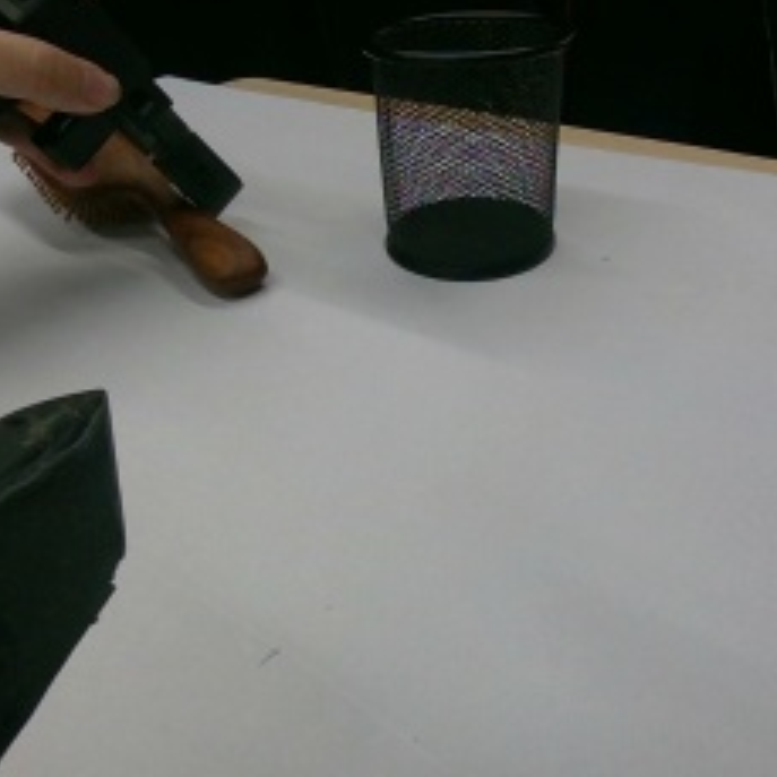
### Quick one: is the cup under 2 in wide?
No.

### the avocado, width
This photo doesn't show any avocado.

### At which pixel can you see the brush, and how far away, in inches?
(212, 252), 13.1 in

